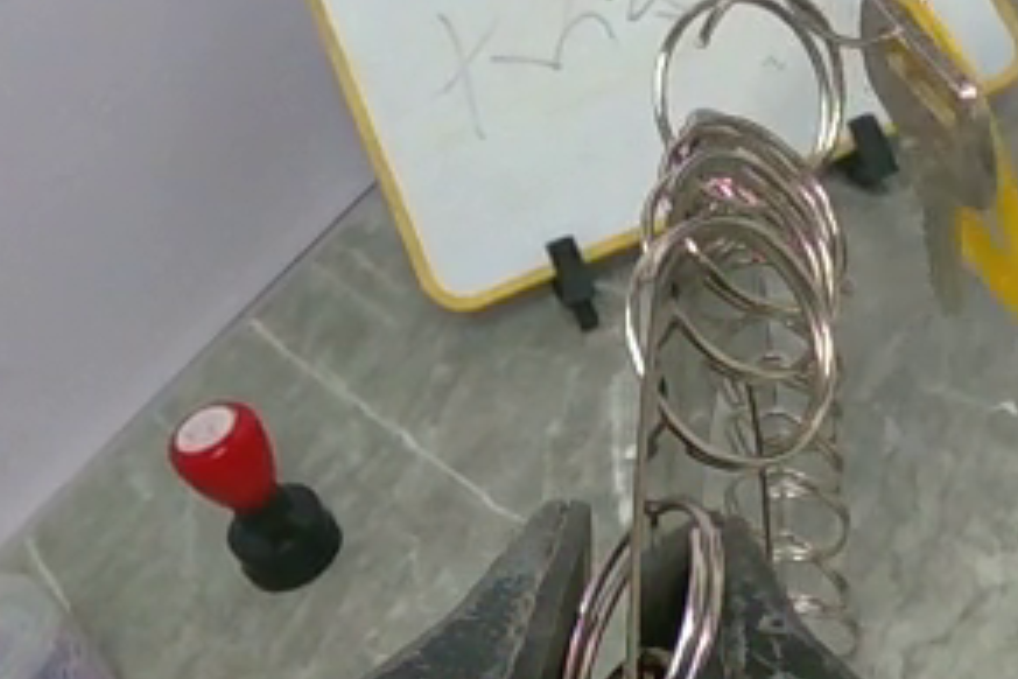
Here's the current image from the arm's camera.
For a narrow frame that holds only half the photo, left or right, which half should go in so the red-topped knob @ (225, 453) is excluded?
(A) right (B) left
A
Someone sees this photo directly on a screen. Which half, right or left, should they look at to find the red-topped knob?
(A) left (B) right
A
